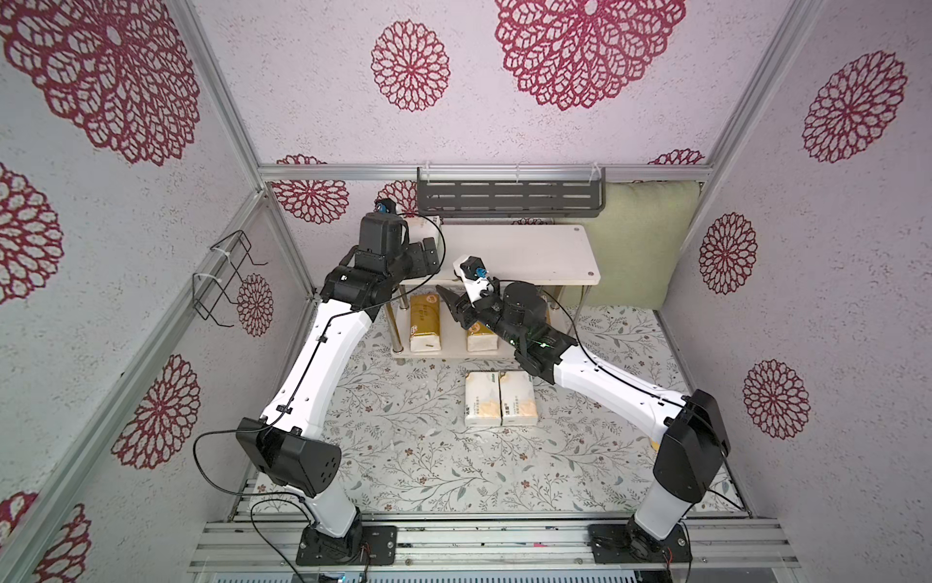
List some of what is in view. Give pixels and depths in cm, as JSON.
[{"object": "green fabric cushion", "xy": [633, 244], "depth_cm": 100.1}, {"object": "aluminium base rail", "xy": [258, 547], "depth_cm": 75.5}]
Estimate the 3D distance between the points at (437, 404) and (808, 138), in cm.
98.5
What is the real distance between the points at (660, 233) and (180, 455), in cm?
124.3
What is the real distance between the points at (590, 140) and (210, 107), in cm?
88.9
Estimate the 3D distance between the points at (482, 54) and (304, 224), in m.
0.662
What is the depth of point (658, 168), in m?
0.975
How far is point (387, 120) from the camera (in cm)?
87.2
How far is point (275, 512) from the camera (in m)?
0.806
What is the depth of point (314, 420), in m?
0.452
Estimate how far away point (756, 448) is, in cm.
84.4
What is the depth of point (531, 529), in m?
0.786
